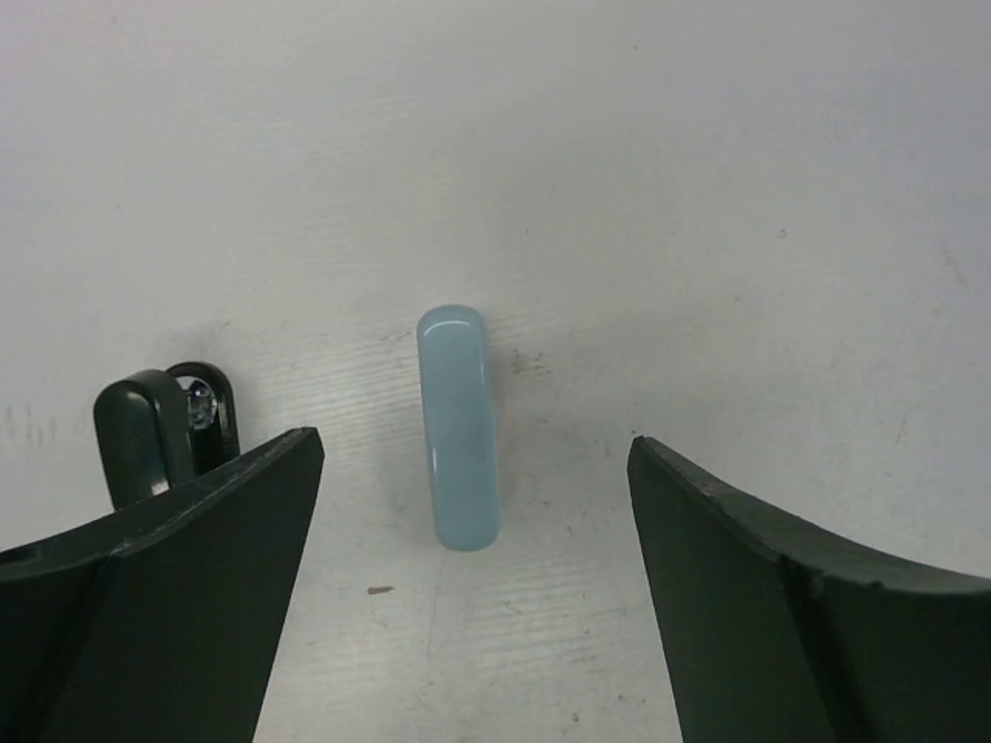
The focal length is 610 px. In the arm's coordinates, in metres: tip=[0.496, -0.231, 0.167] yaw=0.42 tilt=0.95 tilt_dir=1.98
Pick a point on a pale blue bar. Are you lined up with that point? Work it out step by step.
Pale blue bar: pixel (456, 386)
Going straight down, the gripper lands at: (478, 436)
Error right in the image ≈ -0.010 m
Error up in the image ≈ 0.020 m
Image right, in the arm's axes = (cos(yaw), sin(yaw)) = (cos(0.42), sin(0.42)) = (0.913, 0.408)
Image up, in the arm's axes = (-sin(yaw), cos(yaw)) = (-0.408, 0.913)
Move = error right * image right + error up * image up = -0.010 * (0.913, 0.408) + 0.020 * (-0.408, 0.913) = (-0.017, 0.014) m
New position = tip + move = (0.496, -0.231) + (-0.017, 0.014) = (0.479, -0.217) m
Distance to move = sqrt((-0.017)^2 + 0.014^2) = 0.022 m
Lined up (within 0.02 m)? 0.022 >= 0.02, so no
